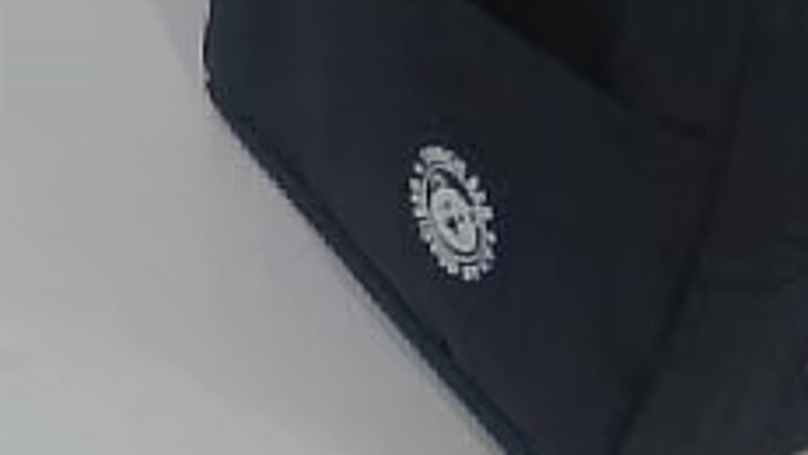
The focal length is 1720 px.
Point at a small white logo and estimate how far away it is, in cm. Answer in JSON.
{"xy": [456, 211], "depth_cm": 43.2}
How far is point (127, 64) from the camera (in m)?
0.58
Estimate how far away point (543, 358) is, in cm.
42.7
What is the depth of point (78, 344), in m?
0.50
